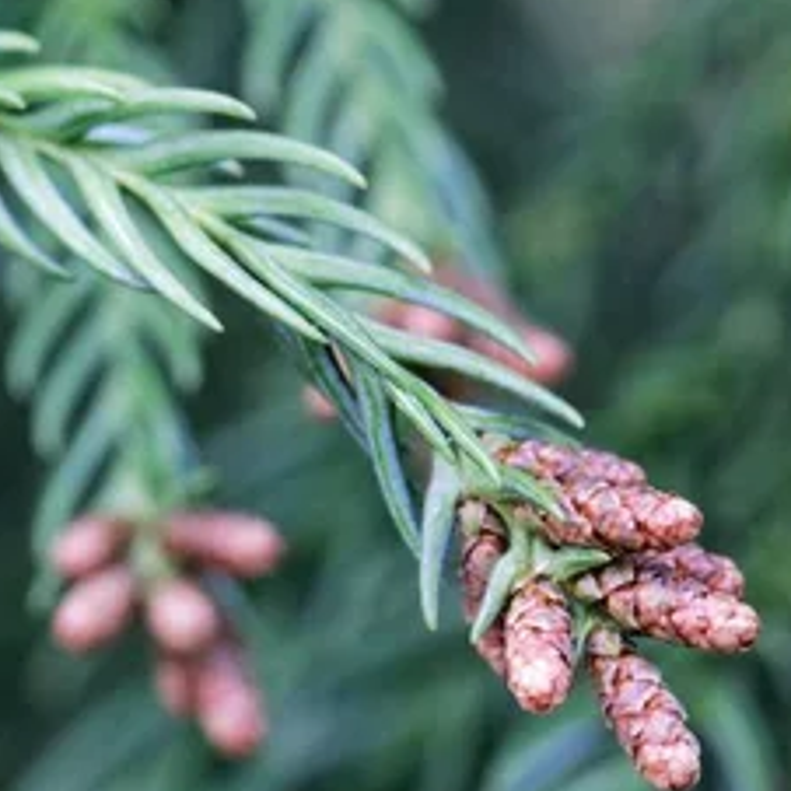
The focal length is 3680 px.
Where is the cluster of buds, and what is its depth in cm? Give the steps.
Position in the image: (600, 596)
Edge pixels: (502, 446), (698, 778)
Size in pixels = √((698 − 502)² + (778 − 446)²) = 386 px
Actual size ≈ 1.4 cm
Depth = focal length × actual size / size in pixels = 3680 × 1.4 / 386 = 13.3 cm
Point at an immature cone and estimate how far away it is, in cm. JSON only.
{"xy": [670, 607], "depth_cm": 13.2}
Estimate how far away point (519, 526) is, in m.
0.13
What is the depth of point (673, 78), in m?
0.23
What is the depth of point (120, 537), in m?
0.16
